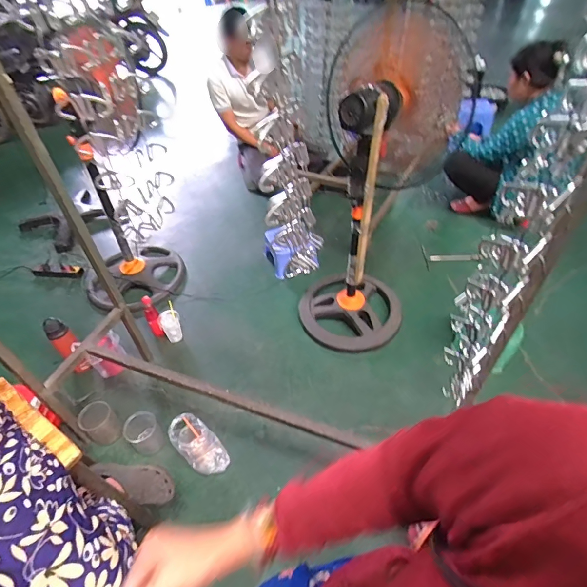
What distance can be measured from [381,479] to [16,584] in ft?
1.878

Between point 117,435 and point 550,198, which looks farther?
point 117,435

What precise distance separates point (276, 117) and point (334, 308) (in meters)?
1.358

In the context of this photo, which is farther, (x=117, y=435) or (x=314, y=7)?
(x=314, y=7)

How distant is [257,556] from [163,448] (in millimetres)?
1112

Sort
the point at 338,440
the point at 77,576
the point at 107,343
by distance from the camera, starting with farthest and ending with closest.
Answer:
the point at 107,343 > the point at 338,440 > the point at 77,576

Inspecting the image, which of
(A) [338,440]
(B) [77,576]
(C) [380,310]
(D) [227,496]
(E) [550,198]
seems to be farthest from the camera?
(C) [380,310]

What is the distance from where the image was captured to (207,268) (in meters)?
2.022

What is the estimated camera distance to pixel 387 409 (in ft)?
4.936

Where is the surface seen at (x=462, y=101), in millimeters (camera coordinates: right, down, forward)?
(928, -1054, 2066)

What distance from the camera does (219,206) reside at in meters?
2.498

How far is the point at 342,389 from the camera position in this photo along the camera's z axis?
1.560 metres

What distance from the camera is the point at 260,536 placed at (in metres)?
0.374

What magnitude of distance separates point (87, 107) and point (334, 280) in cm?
145.5

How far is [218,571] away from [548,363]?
152.4 cm

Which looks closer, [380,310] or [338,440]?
[338,440]

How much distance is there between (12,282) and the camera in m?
2.230

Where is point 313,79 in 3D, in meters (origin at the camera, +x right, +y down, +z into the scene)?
(0.111, -1.205, 2.121)

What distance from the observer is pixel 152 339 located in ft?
5.728

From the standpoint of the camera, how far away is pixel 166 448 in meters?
1.348

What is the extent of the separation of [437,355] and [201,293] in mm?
1143

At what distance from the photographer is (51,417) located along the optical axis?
4.149 ft

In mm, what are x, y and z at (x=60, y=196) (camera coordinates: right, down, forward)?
(-671, -278, 1084)
